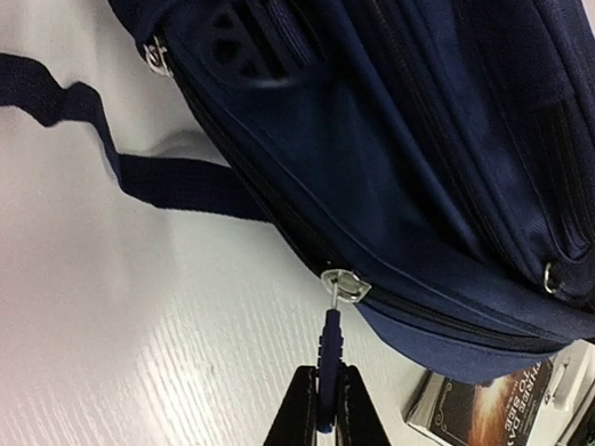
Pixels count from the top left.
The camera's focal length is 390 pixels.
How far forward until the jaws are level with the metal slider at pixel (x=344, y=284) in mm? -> 20
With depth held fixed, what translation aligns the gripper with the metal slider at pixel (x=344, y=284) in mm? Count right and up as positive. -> [3, 16]
